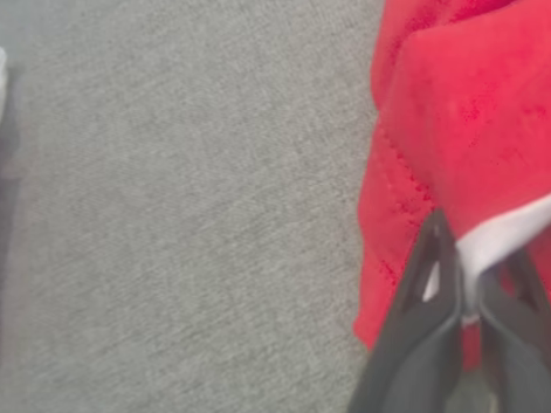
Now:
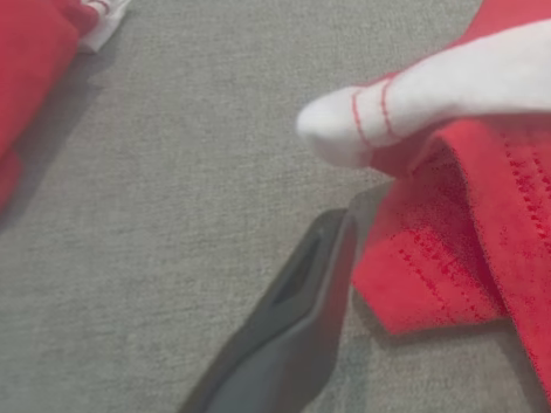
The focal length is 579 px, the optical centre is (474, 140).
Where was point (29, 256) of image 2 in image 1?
[25, 409]
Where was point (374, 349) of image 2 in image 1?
hidden
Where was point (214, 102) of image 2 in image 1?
[144, 156]
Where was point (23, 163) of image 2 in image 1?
out of view
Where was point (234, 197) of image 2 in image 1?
[207, 269]
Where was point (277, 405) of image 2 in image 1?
on the gripper
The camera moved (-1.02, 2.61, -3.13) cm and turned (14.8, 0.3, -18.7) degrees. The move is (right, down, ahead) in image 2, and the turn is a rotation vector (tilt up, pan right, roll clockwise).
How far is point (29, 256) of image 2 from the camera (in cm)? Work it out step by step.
In image 1: (25, 409)
Lens distortion: too large to triangulate
Depth by eye ≈ 14.3 cm
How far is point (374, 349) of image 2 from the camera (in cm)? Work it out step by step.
In image 1: hidden, so can't triangulate
Depth by eye ≈ 13.0 cm
